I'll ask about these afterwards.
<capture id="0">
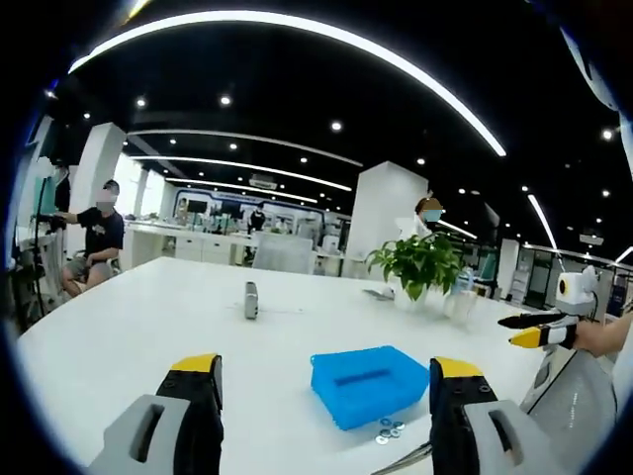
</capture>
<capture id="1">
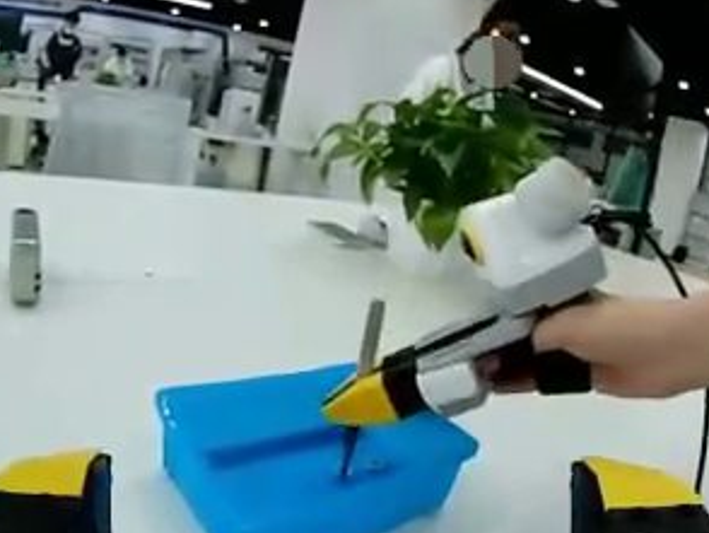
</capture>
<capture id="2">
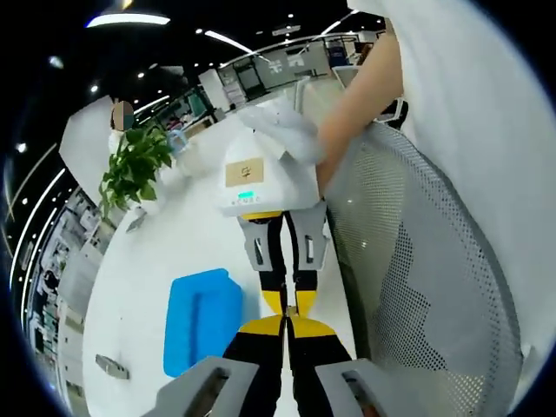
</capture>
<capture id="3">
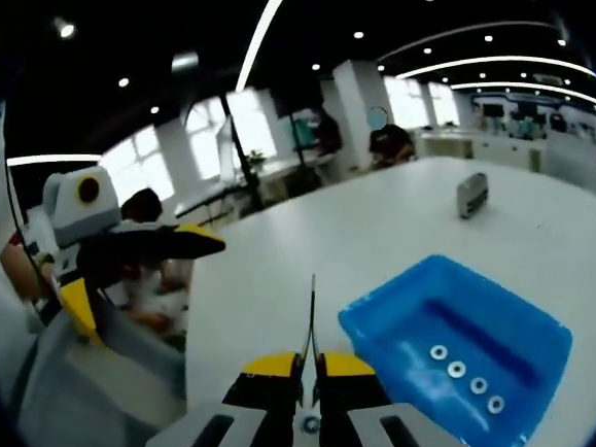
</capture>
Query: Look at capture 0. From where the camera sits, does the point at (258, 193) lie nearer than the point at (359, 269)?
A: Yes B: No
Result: B
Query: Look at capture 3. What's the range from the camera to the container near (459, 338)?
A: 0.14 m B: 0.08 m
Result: A
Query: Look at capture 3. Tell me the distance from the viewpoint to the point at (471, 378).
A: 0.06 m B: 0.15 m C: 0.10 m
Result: C
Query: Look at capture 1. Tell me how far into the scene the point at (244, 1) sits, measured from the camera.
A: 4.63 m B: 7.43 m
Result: A
